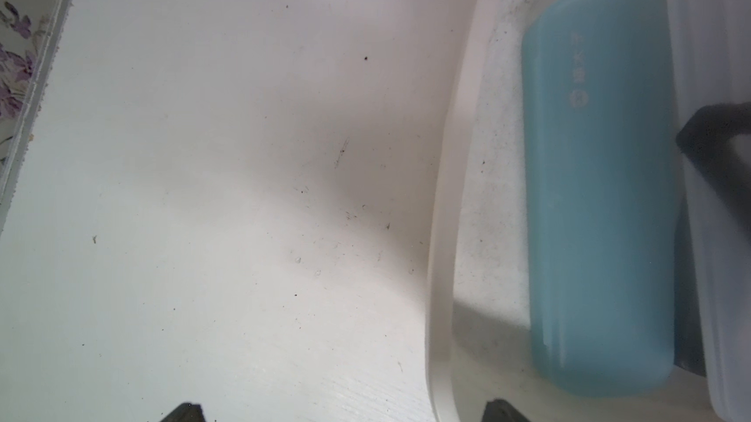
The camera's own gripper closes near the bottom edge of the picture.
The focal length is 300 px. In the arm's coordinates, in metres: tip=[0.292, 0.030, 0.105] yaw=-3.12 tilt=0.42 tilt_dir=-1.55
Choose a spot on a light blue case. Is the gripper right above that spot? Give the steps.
Light blue case: at (597, 63)
Where the gripper would land: (346, 323)
Gap right in the image ≈ 0.144 m
Gap up in the image ≈ 0.145 m
Image right, in the arm's axes = (cos(yaw), sin(yaw)) = (cos(-3.12), sin(-3.12)) = (-1.000, -0.022)
Image up, in the arm's axes = (-sin(yaw), cos(yaw)) = (0.022, -1.000)
Move = gap right · image right + gap up · image up = 0.144 · (-1.000, -0.022) + 0.145 · (0.022, -1.000) = (-0.141, -0.148) m
Goal = tip + move = (0.292, 0.030) + (-0.141, -0.148) = (0.151, -0.118) m
Length of the move = √((-0.141)² + (-0.148)²) = 0.204 m
Lined up (within 0.02 m)? 0.204 ≥ 0.02, so no
